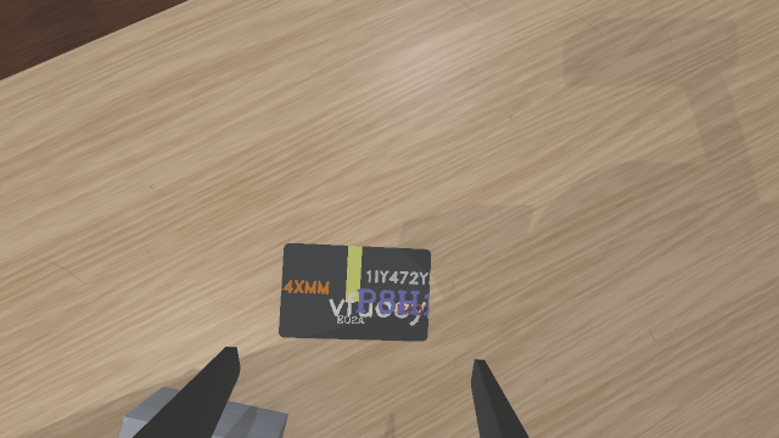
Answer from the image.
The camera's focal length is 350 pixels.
alignment move for the spot at (586,144) in cm? Number only. Positive means right and down. Answer: [+12.8, -3.9]
Please report the left/right offset of the card from the gripper. Measure in cm. Number only. Positive means right. Answer: -1.3
How distant is the spot at (549,235) from the gripper fingertips in cm? Number only. Answer: 15.6
Along the direction of approach, how far does the card lie ahead of the tips in cm? Number only. Answer: 9.0
Estimate how far from the lens the spot at (586,144) is. Measure in cm. Number only. Answer: 21.5
How much lateral travel brings the tool tip in line with the spot at (55,293) in cm? Number only. Use signs: + is right. Answer: -17.7
